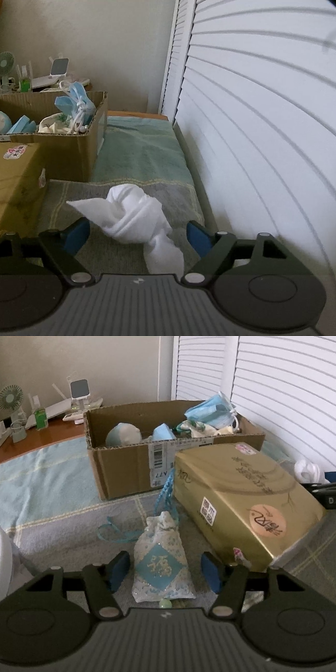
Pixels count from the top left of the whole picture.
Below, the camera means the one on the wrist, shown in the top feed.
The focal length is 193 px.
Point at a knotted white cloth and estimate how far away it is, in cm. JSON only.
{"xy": [137, 214], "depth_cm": 13.5}
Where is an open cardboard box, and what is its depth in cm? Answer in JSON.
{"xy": [67, 154], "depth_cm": 18.9}
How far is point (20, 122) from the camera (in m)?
0.23
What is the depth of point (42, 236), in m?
0.08
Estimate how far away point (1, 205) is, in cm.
10.7
